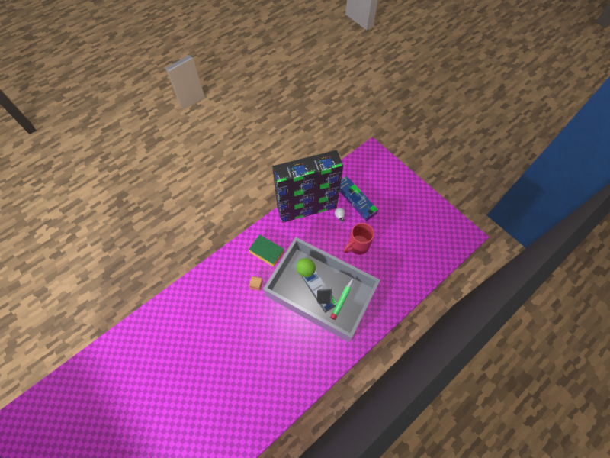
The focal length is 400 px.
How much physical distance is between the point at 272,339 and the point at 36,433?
696 millimetres

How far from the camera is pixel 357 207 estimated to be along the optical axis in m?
1.38

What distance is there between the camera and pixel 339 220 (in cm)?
137.3

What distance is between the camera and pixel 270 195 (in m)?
2.16

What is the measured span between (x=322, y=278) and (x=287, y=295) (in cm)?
12.8

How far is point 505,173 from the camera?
2.22m

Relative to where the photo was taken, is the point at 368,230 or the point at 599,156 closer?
the point at 368,230

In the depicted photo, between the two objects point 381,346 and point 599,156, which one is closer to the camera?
point 599,156

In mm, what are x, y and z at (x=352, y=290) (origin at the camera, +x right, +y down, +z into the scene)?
(154, 198, 1280)

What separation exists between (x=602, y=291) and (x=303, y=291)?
159.3cm

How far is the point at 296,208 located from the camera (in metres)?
1.32

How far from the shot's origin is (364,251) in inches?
51.81

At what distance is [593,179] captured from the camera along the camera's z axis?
1.51 m

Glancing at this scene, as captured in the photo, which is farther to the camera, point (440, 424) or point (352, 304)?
point (440, 424)

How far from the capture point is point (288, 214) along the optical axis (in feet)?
4.41

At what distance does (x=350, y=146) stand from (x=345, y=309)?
4.204 feet

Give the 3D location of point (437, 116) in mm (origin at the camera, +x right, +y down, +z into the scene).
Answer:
(800, -680, 2400)
